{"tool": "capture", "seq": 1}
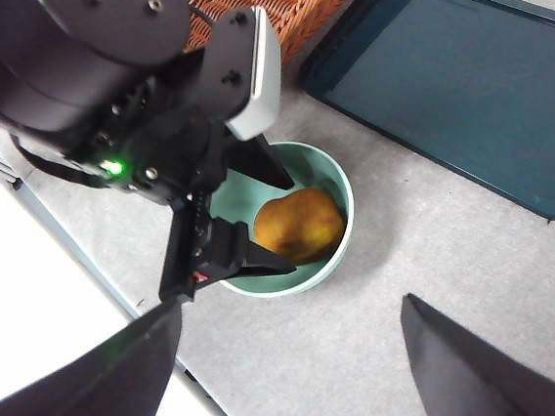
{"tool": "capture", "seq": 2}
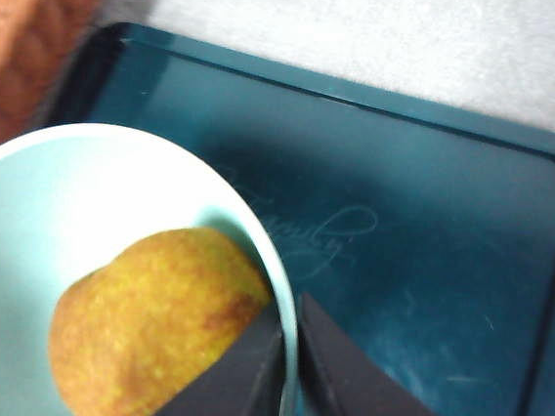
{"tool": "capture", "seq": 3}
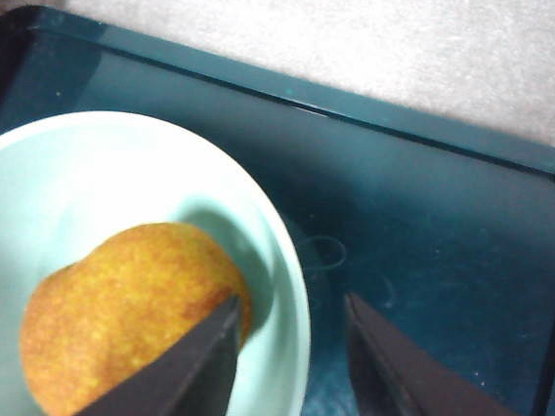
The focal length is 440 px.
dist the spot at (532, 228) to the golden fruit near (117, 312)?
5.5 inches.
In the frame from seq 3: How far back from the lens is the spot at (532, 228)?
6.1 inches.
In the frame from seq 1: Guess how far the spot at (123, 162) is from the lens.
8.7 inches.
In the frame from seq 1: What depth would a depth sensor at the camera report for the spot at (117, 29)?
6.3 inches.
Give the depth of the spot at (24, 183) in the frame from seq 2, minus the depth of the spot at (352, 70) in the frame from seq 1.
-10.3 inches.
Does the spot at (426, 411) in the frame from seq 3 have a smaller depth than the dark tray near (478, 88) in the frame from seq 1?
Yes.
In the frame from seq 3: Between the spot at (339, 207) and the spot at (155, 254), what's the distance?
2.9 inches.
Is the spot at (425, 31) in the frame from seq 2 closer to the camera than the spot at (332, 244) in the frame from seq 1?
Yes.
